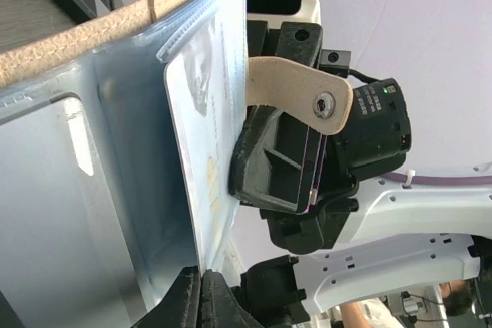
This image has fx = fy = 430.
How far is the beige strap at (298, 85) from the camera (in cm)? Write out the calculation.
Real size ≈ 2.0 cm
Endpoints: (289, 113), (306, 66)
Apparent size = √((306 − 289)² + (113 − 66)²) = 50 px
Distance from the camera = focal length × real size ÷ apparent size = 430 × 2.0 ÷ 50 = 17.2 cm
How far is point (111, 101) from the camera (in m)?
0.11
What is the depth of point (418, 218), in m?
0.39
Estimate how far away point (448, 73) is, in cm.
67.9
